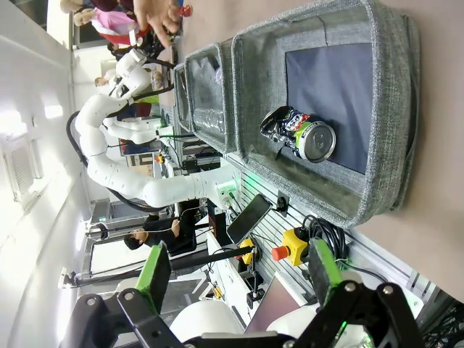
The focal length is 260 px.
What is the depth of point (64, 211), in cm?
353.6
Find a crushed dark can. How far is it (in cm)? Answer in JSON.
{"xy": [309, 139], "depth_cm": 32.9}
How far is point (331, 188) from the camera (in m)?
0.353
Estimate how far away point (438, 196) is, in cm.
21.0
